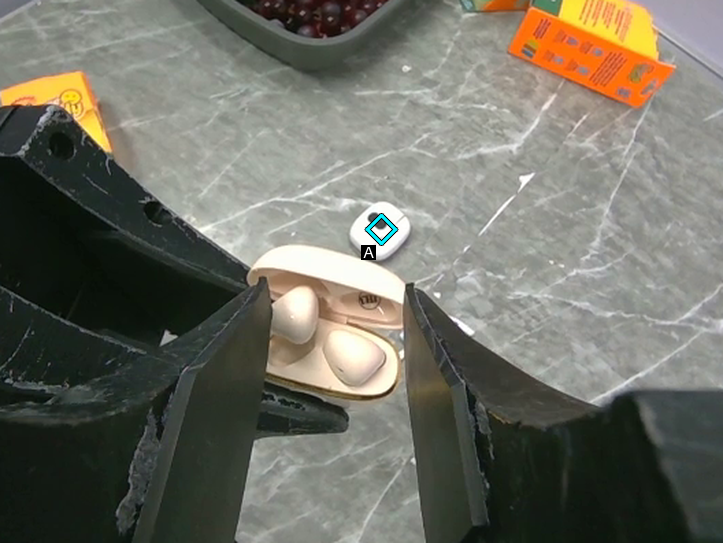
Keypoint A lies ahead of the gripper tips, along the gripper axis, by 232 mm.
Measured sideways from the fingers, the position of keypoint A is 28 mm to the right.
